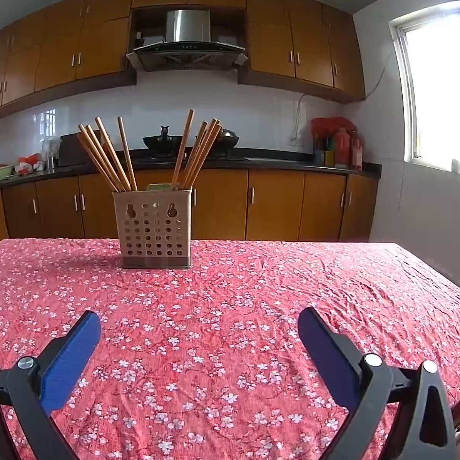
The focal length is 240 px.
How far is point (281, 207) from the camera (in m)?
1.591
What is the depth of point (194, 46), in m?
1.241
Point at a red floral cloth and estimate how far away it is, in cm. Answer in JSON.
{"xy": [201, 386], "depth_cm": 20.2}
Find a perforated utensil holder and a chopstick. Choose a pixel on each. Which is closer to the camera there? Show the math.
Perforated utensil holder: pixel (154, 221), depth: about 39.6 cm
Chopstick: pixel (177, 167), depth: about 34.9 cm
Depths: 34.9 < 39.6
Closer: chopstick
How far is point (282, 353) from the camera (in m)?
0.239
